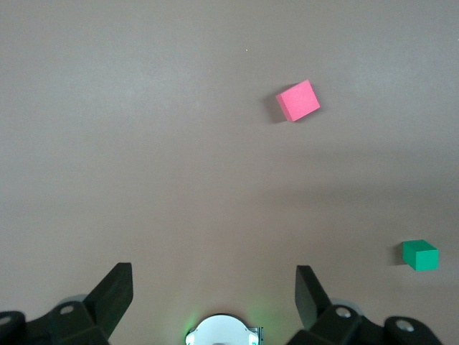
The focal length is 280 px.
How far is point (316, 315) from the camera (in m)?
0.116
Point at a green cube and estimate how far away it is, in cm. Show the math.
Position in the image: (419, 253)
Edge pixels: (420, 240), (420, 270)
Span in the image = 270 − 240 = 30 px
Actual span ≈ 7.0 cm
Distance = focal length × actual span / span in the image = 280 × 7.0 / 30 = 65.3 cm
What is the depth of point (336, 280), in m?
0.690
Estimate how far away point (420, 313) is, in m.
0.708
